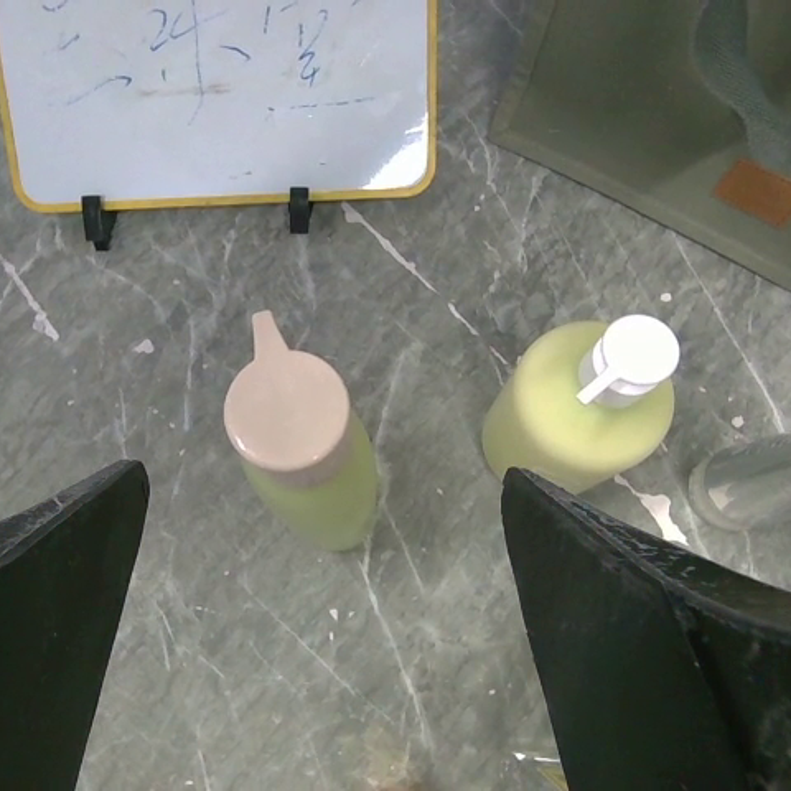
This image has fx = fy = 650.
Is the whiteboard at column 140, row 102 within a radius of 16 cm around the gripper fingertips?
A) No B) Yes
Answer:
A
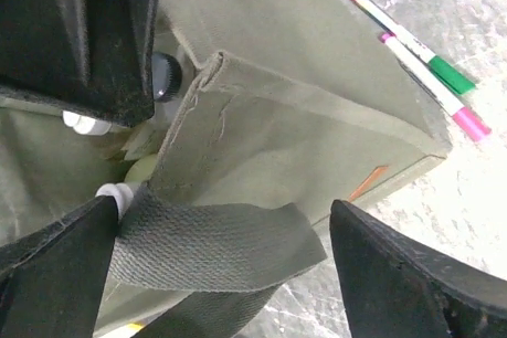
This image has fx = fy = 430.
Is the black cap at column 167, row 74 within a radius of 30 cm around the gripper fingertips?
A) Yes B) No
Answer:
A
